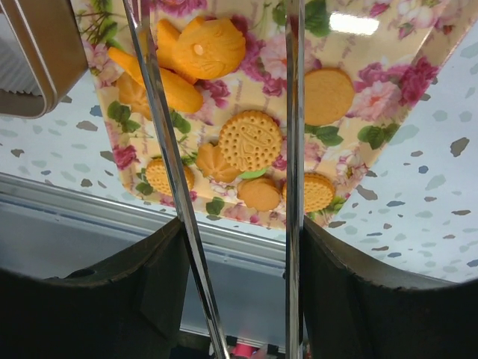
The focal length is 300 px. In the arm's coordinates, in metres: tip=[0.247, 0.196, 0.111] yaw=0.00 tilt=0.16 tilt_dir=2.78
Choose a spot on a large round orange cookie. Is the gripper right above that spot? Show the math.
Large round orange cookie: at (251, 136)
Going straight down, the gripper lands at: (261, 117)
Offset right in the picture ≈ -0.006 m
Offset up in the picture ≈ -0.014 m
Picture right, in the arm's axes = (cos(yaw), sin(yaw)) = (cos(0.00), sin(0.00)) = (1.000, 0.000)
Picture up, in the arm's axes = (-sin(yaw), cos(yaw)) = (0.000, 1.000)
Move = offset right * picture right + offset up * picture up = -0.006 * (1.000, 0.000) + (-0.014) * (0.000, 1.000) = (-0.006, -0.014) m
Target = tip + move = (0.247, 0.196) + (-0.006, -0.014) = (0.241, 0.182) m
Distance to move = sqrt((-0.006)^2 + (-0.014)^2) = 0.015 m
Lined up (within 0.02 m)? 0.015 < 0.02, so yes
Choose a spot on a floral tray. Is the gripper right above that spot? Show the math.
Floral tray: at (390, 44)
Going straight down, the gripper lands at: (261, 117)
Offset right in the picture ≈ 0.074 m
Offset up in the picture ≈ 0.053 m
Picture right, in the arm's axes = (cos(yaw), sin(yaw)) = (cos(0.00), sin(0.00)) = (1.000, 0.000)
Picture up, in the arm's axes = (-sin(yaw), cos(yaw)) = (0.000, 1.000)
Move = offset right * picture right + offset up * picture up = 0.074 * (1.000, 0.000) + 0.053 * (0.000, 1.000) = (0.074, 0.053) m
Target = tip + move = (0.247, 0.196) + (0.074, 0.053) = (0.321, 0.249) m
Distance to move = sqrt(0.074^2 + 0.053^2) = 0.091 m
Lined up (within 0.02 m)? 0.091 >= 0.02, so no
